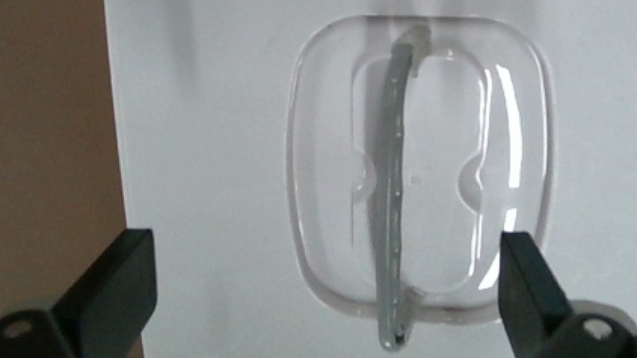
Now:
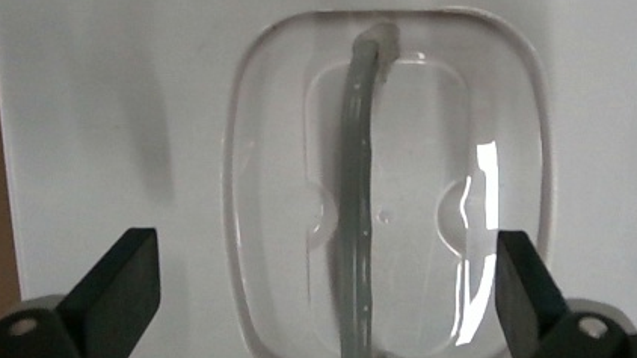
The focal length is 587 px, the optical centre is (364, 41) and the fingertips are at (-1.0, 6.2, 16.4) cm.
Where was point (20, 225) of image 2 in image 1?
[128, 171]
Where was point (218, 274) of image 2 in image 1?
[280, 218]
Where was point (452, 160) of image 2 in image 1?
[471, 137]
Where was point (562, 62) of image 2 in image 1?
[566, 63]
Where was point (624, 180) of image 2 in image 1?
[615, 159]
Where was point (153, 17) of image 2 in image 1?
[232, 17]
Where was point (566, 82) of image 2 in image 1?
[569, 78]
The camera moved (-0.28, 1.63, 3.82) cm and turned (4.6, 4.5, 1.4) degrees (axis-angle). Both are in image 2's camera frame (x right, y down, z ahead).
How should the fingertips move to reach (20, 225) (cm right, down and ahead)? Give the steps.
Same point in image 1: (128, 171)
Lens distortion: small
Without the rotation = (128, 171) rotated by (-4.6, -4.5, -1.4) degrees = (71, 234)
Disparity in x = 71 - 20 = 51 px
Pixels from centre = 71 - 364 = -293 px
Depth = (focal length × move right - pixels from centre × move ahead) / disparity = (587 × (-0.28) - (-293) × 3.82) / 51 = (-164.36 - (-1119.26)) / 51 = 954.9 / 51 = 18.7 cm
Right of the camera ≈ -11.1 cm
Down from the camera ≈ 6.0 cm
From the fingertips = (right, down, depth) - fingertips = (-11.1, 6.0, 18.7) - (-1.0, 6.2, 16.4) = (-10.1, -0.2, 2.3) cm
Would the fingertips close on that exact spot? no
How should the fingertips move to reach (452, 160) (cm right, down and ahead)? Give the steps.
Same point in image 1: (471, 137)
Lens distortion: small
Without the rotation = (471, 137) rotated by (-4.6, -4.5, -1.4) degrees = (428, 183)
Disparity in x = 428 - 452 = -24 px
Pixels from centre = 428 - 364 = 64 px
Depth = (focal length × move right - pixels from centre × move ahead) / disparity = (587 × (-0.28) - 64 × 3.82) / (-24) = (-164.36 - 244.48) / (-24) = -408.84 / (-24) = 17.0 cm
Right of the camera = (x - centre x) × depth / focal length = (452 - 364) × 17.0 / 587 = 2.5 cm
Down from the camera = (y - centre y) × depth / focal length = (160 - 41) × 17.0 / 587 = 3.4 cm
From the fingertips = (right, down, depth) - fingertips = (2.5, 3.4, 17.0) - (-1.0, 6.2, 16.4) = (3.5, -2.8, 0.6) cm
Would the fingertips close on that exact spot? no
